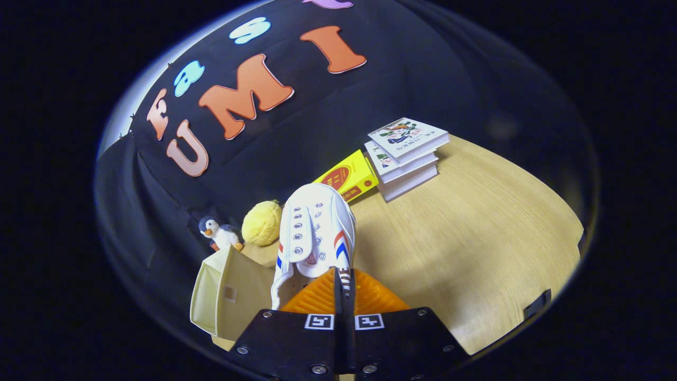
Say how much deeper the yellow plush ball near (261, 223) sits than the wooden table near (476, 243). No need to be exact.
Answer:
That's about 272 mm.
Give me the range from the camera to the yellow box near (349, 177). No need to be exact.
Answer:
I'd say 464 mm.
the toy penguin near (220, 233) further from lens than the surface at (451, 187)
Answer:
Yes
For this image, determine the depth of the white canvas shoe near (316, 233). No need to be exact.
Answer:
Looks like 157 mm.
